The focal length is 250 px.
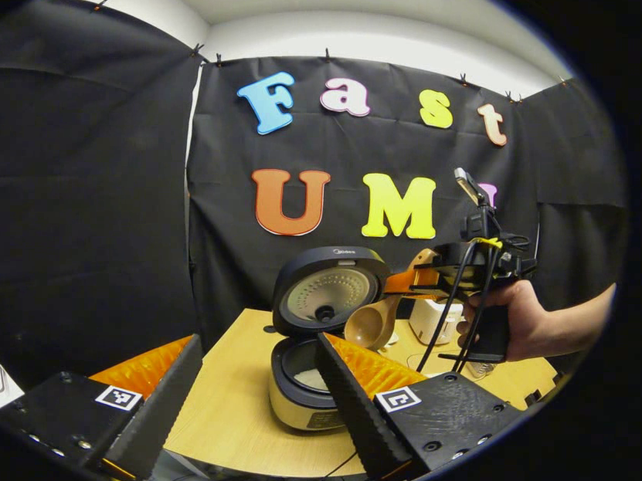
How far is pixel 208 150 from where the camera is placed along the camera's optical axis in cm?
89.6

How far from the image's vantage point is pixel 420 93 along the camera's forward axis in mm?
912

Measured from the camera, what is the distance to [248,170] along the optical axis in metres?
0.94

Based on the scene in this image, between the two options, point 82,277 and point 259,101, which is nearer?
point 82,277

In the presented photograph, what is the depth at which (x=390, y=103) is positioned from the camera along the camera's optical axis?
927 mm

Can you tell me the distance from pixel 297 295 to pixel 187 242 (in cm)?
72.6

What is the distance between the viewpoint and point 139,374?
71 mm

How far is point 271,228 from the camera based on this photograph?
0.97 meters

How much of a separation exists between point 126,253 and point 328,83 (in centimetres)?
114.3

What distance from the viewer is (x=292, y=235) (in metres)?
0.98

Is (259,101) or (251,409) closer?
(251,409)

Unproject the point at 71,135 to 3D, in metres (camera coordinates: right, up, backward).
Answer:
(-0.679, 0.345, -0.354)

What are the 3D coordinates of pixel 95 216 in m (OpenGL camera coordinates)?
(-0.663, 0.078, -0.503)

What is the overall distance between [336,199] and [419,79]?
2.760 ft

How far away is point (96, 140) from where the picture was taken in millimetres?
447

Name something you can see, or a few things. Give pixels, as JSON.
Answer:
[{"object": "open rice cooker", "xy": [308, 384]}]

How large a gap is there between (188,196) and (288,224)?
445mm

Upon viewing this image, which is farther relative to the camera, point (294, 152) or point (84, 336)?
point (294, 152)
